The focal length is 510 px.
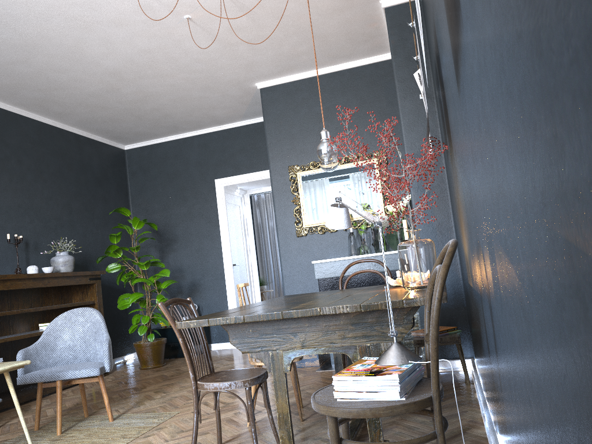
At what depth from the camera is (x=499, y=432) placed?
2.12 m

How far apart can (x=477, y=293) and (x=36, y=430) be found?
312cm

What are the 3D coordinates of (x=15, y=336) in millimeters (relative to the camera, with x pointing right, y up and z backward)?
(-2535, -965, -4640)

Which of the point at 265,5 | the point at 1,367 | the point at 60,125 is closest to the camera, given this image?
the point at 1,367

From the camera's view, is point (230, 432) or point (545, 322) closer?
point (545, 322)

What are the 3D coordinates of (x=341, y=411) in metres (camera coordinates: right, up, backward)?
(0.14, -0.55, -1.54)

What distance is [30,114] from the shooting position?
5713 millimetres

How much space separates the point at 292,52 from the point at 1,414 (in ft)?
13.6

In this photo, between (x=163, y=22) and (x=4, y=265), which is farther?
(x=4, y=265)

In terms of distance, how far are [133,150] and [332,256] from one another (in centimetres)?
368

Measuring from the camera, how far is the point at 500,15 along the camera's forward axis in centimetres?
71

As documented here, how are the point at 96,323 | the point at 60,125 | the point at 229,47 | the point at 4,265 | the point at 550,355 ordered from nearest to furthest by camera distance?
the point at 550,355, the point at 96,323, the point at 229,47, the point at 4,265, the point at 60,125

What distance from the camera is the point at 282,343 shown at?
2233 millimetres

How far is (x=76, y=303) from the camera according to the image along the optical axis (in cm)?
545

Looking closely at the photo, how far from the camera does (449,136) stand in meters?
2.75

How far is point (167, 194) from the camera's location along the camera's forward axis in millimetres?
7201

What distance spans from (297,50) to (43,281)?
10.9ft

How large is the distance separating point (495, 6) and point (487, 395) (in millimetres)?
2412

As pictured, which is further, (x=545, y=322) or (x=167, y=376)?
(x=167, y=376)

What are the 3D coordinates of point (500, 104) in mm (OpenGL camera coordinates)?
(331, 203, -827)

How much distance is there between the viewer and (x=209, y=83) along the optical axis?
5.49m

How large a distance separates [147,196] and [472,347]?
5.03 meters

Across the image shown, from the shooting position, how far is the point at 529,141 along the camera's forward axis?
25.2 inches
